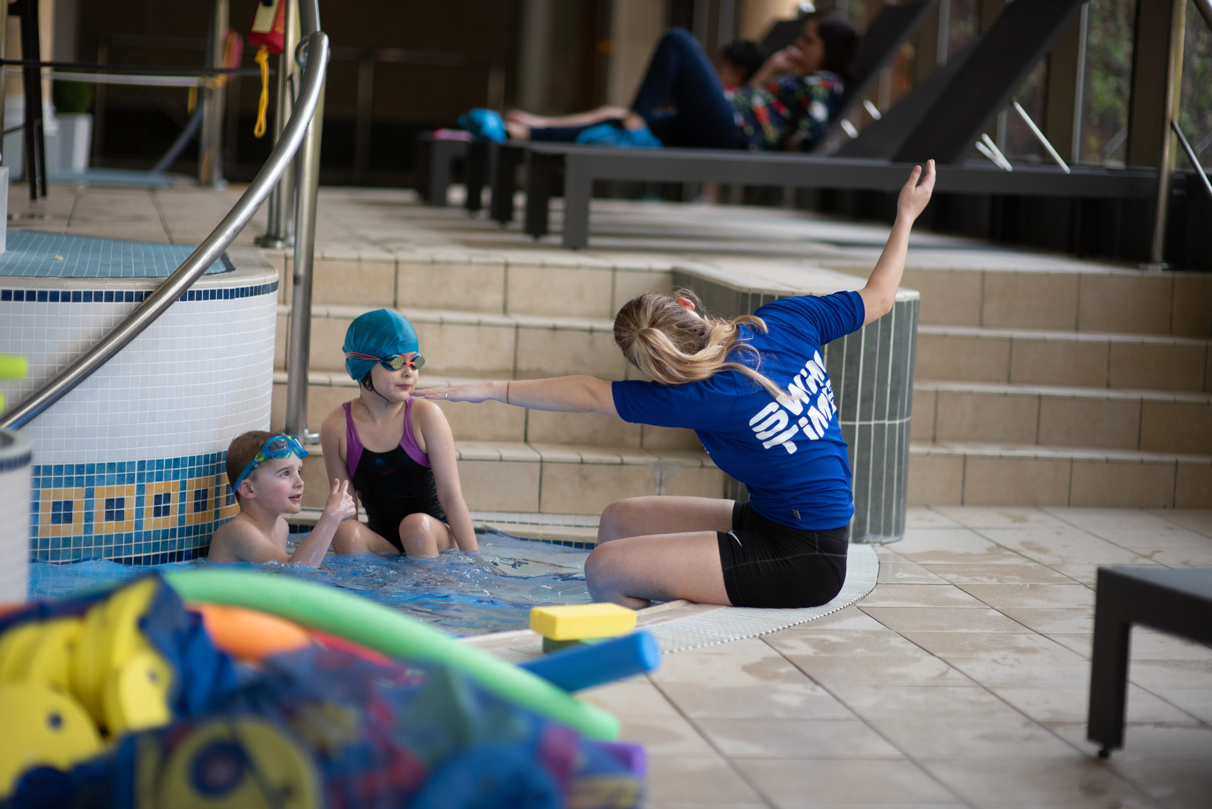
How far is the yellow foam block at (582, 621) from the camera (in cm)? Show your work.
Endpoints: (529, 624), (636, 618)
True size ≈ 22.4 cm
Size in the image = sqrt((636 - 529)^2 + (624 - 618)^2) = 107 px
Focal length ≈ 2580 px
Distance = focal length * true size / size in the image = 2580 * 22.4 / 107 = 540.1 cm
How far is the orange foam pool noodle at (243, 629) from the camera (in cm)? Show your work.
Endpoints: (190, 608), (308, 632)
True size ≈ 18.6 cm
Size in the image = sqrt((308 - 190)^2 + (632 - 608)^2) = 120 px
Distance = focal length * true size / size in the image = 2580 * 18.6 / 120 = 399.9 cm
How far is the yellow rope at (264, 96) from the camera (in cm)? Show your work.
Endpoints: (262, 45), (260, 137)
True size ≈ 31.7 cm
Size in the image = sqrt((262 - 260)^2 + (137 - 45)^2) = 92 px
Distance = focal length * true size / size in the image = 2580 * 31.7 / 92 = 889.0 cm
